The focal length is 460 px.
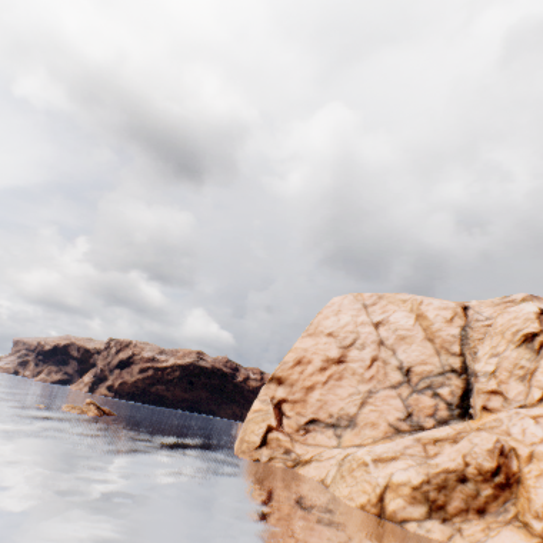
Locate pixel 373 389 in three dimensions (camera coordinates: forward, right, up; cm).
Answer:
(6732, 1401, -1699)

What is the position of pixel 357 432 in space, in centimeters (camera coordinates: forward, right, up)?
(6345, 1115, -2186)

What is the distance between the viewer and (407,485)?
39988 mm

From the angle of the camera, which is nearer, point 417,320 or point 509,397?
point 509,397

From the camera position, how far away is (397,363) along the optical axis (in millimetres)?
68915

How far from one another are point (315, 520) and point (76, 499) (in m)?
17.2

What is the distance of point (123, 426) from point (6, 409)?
16100 millimetres

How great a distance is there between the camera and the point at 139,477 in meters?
35.8

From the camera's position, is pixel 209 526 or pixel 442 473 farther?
pixel 442 473

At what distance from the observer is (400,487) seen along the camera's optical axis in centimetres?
4005

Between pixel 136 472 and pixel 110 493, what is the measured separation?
8.17 m

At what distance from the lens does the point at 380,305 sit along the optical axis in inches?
3076

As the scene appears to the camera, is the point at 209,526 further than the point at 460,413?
No

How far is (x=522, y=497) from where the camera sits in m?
37.4

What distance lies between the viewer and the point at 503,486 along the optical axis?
128 ft

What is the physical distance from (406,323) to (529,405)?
25841mm

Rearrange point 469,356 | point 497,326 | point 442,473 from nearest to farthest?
point 442,473 < point 497,326 < point 469,356

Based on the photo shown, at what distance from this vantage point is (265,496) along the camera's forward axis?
3850cm

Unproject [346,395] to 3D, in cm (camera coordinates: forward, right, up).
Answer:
(6788, 1033, -1808)

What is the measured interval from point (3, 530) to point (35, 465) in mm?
14203

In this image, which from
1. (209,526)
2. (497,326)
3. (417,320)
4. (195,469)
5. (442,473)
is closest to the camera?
(209,526)

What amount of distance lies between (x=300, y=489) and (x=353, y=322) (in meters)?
35.4

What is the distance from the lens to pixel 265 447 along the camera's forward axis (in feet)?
192
